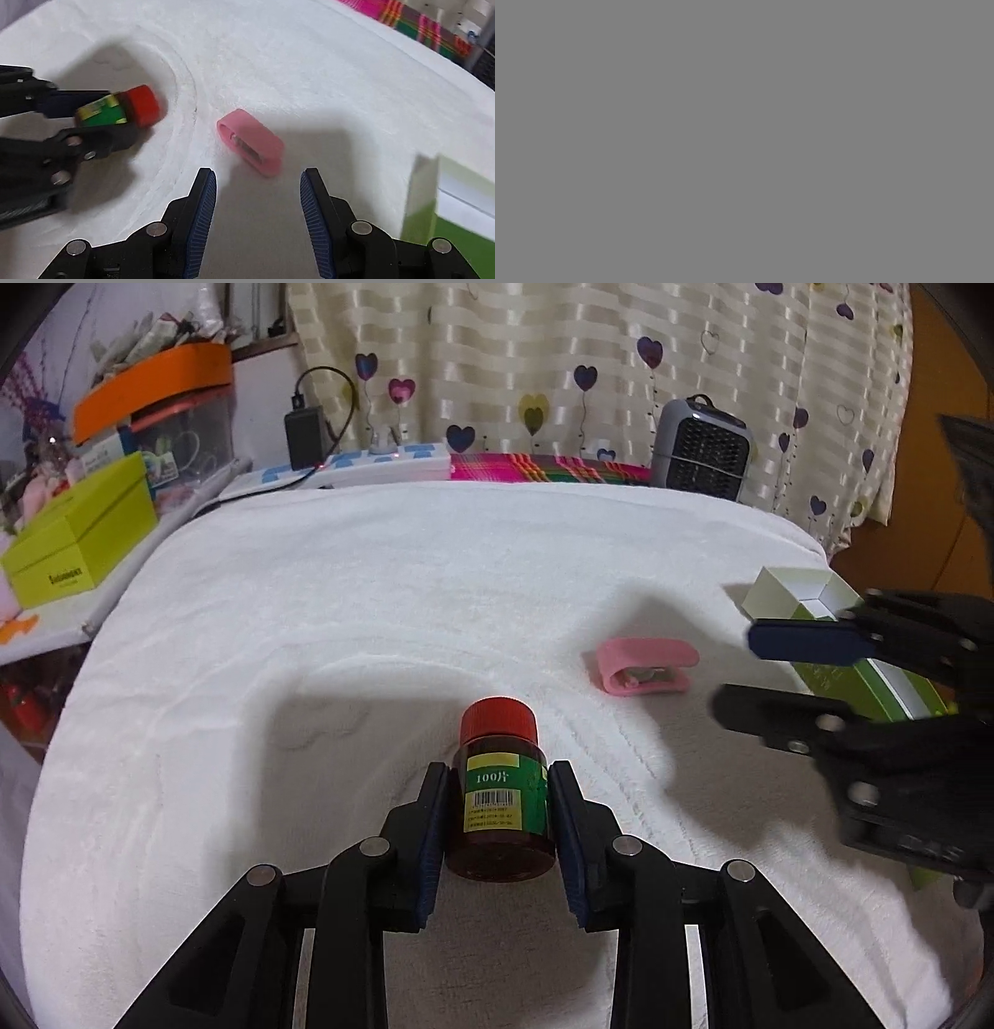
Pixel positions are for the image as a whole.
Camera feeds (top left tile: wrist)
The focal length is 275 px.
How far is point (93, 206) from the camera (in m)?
0.141
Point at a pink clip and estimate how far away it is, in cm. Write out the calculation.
Position in the image: (251, 149)
Edge pixels: (222, 117), (281, 166)
Apparent span = √((281 − 222)² + (166 − 117)²) = 77 px
True span ≈ 5.0 cm
Depth = focal length × true span / apparent span = 275 × 5.0 / 77 = 17.9 cm
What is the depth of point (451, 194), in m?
0.164
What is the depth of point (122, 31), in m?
0.241
